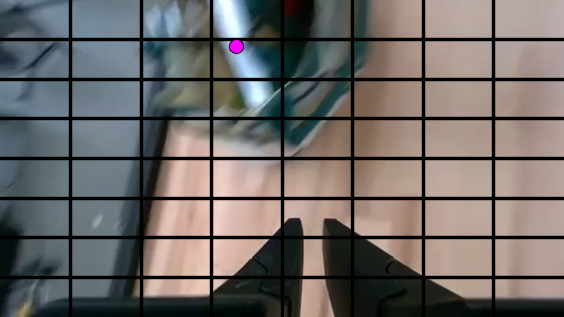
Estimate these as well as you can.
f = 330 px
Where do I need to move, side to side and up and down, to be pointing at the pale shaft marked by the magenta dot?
40 mm left, 64 mm up
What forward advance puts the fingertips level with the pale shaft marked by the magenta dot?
117 mm
